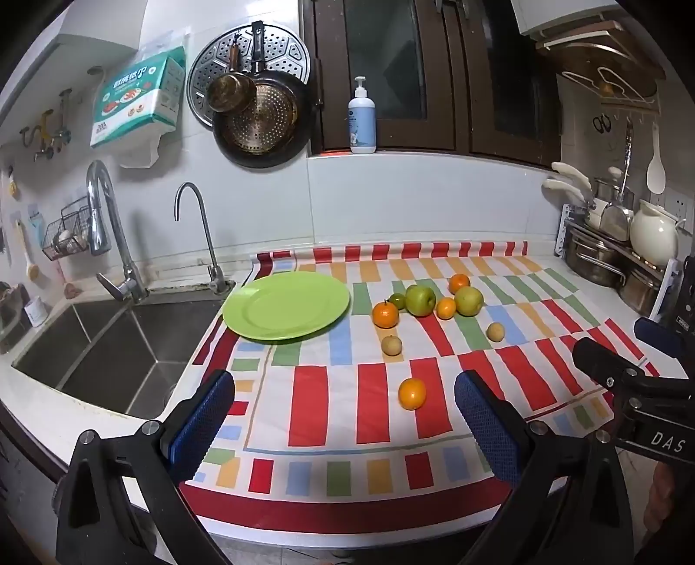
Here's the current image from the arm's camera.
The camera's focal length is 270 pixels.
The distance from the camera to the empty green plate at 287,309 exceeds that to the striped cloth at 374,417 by 18.8 cm.
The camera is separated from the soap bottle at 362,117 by 48.8 cm.
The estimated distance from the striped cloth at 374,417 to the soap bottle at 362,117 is 56.3 cm.
